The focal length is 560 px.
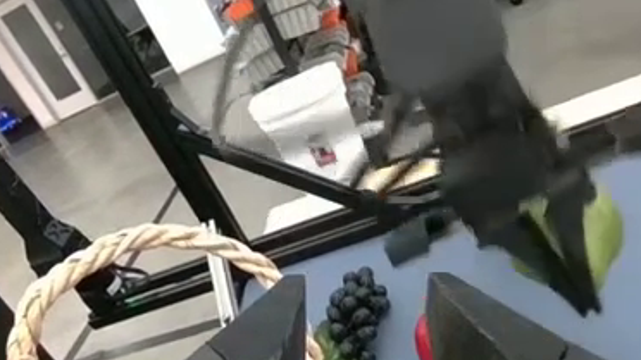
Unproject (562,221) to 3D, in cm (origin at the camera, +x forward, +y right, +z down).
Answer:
(31.6, 13.7, 2.4)

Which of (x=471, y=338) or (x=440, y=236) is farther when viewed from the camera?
(x=440, y=236)

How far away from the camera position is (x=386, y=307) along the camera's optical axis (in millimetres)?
590

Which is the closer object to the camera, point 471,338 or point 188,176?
point 471,338

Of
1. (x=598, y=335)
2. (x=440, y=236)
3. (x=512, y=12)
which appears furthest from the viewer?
(x=512, y=12)

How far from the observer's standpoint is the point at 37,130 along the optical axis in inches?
209.18

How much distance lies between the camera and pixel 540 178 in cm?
27.8

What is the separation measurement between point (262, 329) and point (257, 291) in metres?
0.678

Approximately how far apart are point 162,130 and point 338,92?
5.967 feet

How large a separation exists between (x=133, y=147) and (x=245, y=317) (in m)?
5.203

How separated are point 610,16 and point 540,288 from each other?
3.292 metres

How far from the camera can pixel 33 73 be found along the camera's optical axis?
5.113m

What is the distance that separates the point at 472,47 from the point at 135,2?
18.554ft

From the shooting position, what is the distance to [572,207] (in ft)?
1.026

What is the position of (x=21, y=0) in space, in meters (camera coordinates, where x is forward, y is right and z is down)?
(4.934, -2.660, -1.592)

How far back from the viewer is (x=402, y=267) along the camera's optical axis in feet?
2.136

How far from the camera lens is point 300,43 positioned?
2.899 meters

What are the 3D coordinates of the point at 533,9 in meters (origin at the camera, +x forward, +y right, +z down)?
(3.956, 1.489, -1.192)

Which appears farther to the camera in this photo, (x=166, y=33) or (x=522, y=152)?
(x=166, y=33)

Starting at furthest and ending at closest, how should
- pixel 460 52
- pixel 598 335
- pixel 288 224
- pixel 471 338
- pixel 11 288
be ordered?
1. pixel 11 288
2. pixel 288 224
3. pixel 598 335
4. pixel 460 52
5. pixel 471 338

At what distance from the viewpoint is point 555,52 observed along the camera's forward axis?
315.4cm

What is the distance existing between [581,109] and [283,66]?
83.60 inches

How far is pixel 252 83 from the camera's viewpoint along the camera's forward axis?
2865 millimetres
